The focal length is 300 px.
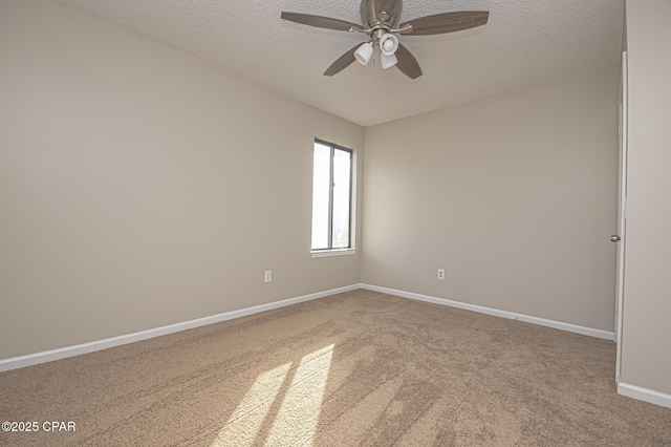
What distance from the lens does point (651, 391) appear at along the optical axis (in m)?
1.69

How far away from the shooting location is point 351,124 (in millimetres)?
4375

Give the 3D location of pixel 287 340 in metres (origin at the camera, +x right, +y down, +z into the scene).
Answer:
(-0.40, 0.98, 2.50)

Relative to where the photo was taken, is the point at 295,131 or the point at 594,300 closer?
the point at 594,300

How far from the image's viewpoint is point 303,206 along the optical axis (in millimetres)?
3715

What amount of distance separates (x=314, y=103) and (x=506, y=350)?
10.8 feet

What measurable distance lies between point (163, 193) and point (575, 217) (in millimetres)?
3781

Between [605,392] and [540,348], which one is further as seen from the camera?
[540,348]

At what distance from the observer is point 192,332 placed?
8.66ft

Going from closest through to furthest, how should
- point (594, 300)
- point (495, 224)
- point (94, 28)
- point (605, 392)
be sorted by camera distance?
point (605, 392) → point (94, 28) → point (594, 300) → point (495, 224)

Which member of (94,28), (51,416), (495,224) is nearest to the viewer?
(51,416)

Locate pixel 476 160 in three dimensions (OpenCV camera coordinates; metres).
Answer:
(1.64, -0.74, 3.46)

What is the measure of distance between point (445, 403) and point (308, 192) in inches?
106

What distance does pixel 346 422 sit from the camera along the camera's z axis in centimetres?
149

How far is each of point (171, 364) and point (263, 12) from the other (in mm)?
2537

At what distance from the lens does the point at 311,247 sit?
12.8 ft

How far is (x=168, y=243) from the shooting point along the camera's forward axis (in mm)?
2588

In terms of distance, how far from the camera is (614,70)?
2.67 meters

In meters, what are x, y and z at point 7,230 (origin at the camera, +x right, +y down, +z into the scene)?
(-2.09, 0.04, 1.90)

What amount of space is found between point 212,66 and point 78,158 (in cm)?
142

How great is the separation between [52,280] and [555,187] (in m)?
4.30

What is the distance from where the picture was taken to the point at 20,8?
192cm
